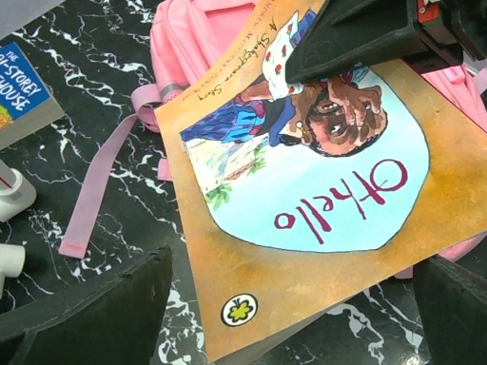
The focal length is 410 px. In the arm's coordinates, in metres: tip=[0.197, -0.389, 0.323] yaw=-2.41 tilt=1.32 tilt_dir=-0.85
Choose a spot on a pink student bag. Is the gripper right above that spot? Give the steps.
Pink student bag: at (203, 15)
Where the gripper would land: (284, 349)
Offset right in the image ≈ -0.103 m
Offset up in the image ≈ 0.358 m
Image right, in the arm's axes = (cos(yaw), sin(yaw)) = (cos(-2.41), sin(-2.41)) = (-0.744, -0.668)
Image up, in the arm's axes = (-sin(yaw), cos(yaw)) = (0.668, -0.744)
Move = offset right × image right + offset up × image up = -0.103 × (-0.744, -0.668) + 0.358 × (0.668, -0.744) = (0.316, -0.198) m
New position = tip + move = (0.197, -0.389) + (0.316, -0.198) = (0.513, -0.587) m
Length of the move = √(0.316² + (-0.198)²) = 0.373 m
Lined up (within 0.02 m)? 0.373 ≥ 0.02, so no
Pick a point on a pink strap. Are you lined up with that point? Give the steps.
Pink strap: at (146, 92)
Where the gripper would land: (284, 349)
Offset right in the image ≈ -0.167 m
Offset up in the image ≈ 0.279 m
Image right, in the arm's axes = (cos(yaw), sin(yaw)) = (cos(-2.41), sin(-2.41)) = (-0.744, -0.668)
Image up, in the arm's axes = (-sin(yaw), cos(yaw)) = (0.668, -0.744)
Move = offset right × image right + offset up × image up = -0.167 × (-0.744, -0.668) + 0.279 × (0.668, -0.744) = (0.311, -0.096) m
New position = tip + move = (0.197, -0.389) + (0.311, -0.096) = (0.508, -0.485) m
Length of the move = √(0.311² + (-0.096)²) = 0.325 m
Lined up (within 0.02 m)? 0.325 ≥ 0.02, so no
